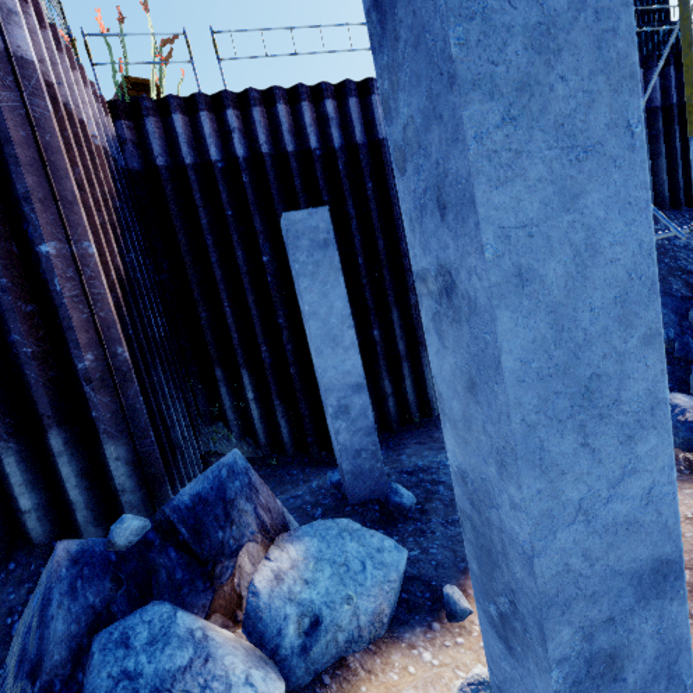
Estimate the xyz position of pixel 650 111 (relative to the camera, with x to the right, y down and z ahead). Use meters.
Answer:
(7.84, -6.01, 11.36)

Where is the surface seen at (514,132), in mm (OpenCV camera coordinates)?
(481, -601, 1277)

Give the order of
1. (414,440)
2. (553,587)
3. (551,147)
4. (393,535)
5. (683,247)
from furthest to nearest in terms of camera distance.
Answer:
(683,247) → (414,440) → (393,535) → (553,587) → (551,147)

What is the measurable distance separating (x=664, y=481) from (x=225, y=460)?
3909mm

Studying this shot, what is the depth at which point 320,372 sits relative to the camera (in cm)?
626

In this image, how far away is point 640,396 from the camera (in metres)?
1.41

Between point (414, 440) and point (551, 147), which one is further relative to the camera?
point (414, 440)

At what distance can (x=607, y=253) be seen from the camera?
1.35m

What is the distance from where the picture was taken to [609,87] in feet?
4.35

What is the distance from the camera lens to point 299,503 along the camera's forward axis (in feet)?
22.7

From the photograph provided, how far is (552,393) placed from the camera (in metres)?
1.34

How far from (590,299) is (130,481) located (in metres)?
5.71

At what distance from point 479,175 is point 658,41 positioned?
20202mm

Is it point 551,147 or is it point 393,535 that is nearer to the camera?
point 551,147

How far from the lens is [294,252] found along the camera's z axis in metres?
6.13

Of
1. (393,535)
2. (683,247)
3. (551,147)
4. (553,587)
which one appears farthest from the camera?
(683,247)

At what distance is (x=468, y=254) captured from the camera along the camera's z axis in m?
1.37

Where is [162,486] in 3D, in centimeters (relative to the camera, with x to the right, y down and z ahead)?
(-236, 185, 590)

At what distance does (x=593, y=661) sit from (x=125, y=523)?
366cm

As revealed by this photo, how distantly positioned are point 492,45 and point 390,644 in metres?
4.28

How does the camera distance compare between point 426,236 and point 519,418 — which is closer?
point 519,418

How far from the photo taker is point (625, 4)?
132 cm

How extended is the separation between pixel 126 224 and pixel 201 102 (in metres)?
3.08
